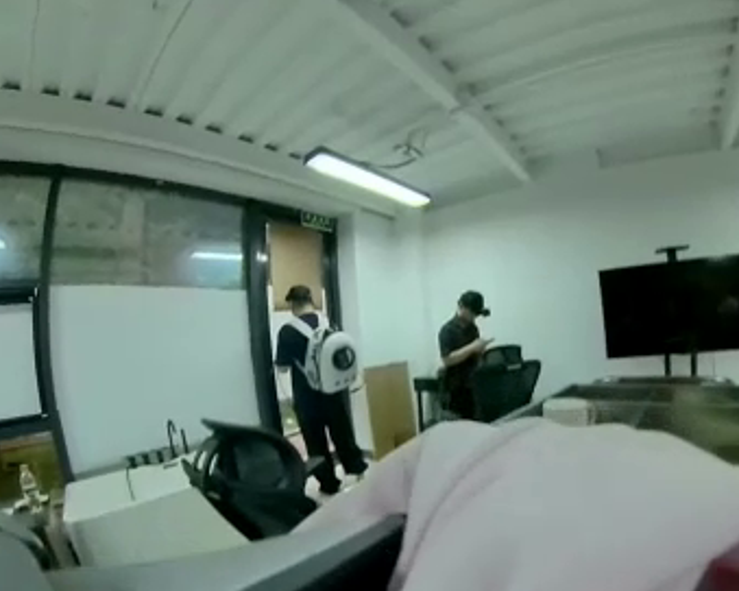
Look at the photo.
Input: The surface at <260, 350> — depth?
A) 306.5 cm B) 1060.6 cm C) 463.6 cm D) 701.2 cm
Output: A
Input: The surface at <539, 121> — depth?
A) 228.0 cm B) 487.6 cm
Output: A
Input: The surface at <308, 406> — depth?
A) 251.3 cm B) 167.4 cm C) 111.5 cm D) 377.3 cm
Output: A
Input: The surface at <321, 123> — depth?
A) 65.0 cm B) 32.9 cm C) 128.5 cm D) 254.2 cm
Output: D
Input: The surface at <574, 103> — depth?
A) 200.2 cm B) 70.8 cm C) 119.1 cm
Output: A
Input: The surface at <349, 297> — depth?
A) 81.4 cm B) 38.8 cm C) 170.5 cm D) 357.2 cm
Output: D
